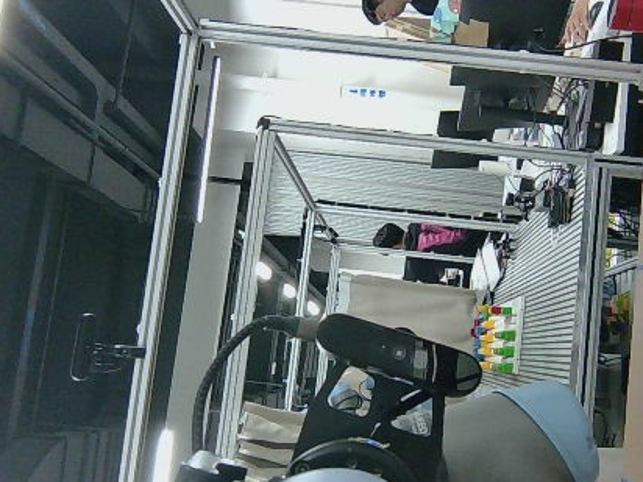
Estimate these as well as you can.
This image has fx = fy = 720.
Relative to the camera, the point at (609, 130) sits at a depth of 194 centimetres.
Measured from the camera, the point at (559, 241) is 213 centimetres away.
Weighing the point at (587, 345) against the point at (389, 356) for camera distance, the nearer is the point at (389, 356).
